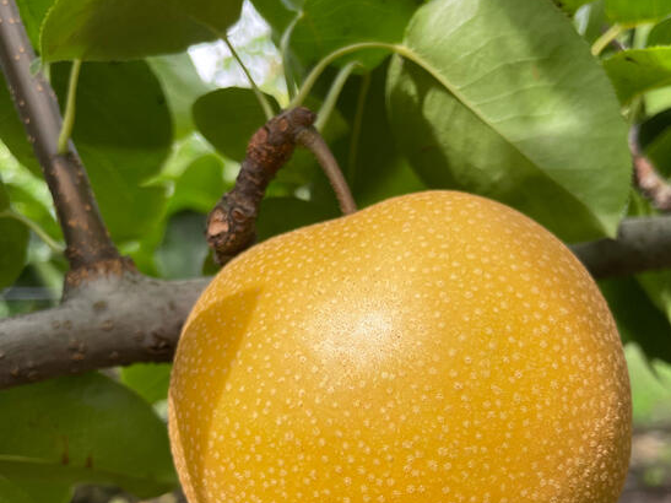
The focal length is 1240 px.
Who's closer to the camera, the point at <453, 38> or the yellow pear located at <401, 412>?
The yellow pear located at <401, 412>

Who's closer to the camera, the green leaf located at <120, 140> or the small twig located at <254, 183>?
The small twig

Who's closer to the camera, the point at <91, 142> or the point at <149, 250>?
The point at <91, 142>

